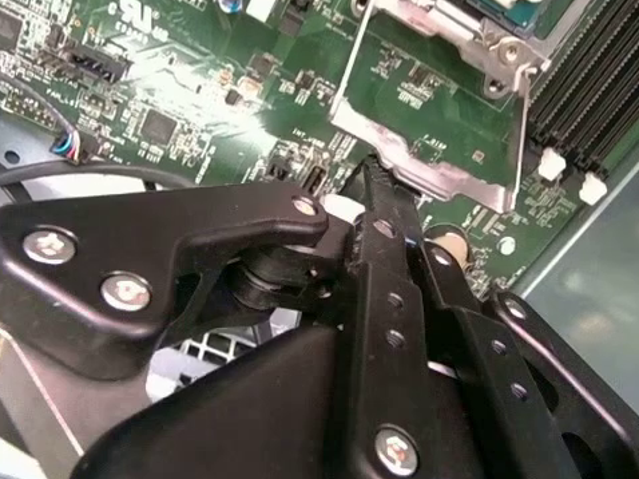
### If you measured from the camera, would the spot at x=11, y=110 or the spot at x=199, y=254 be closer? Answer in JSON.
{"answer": "spot at x=199, y=254"}

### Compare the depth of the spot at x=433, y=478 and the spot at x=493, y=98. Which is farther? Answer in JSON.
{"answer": "spot at x=493, y=98"}

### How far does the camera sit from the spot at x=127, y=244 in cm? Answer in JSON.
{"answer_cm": 7.8}

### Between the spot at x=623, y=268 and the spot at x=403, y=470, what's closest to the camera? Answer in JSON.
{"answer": "spot at x=403, y=470"}

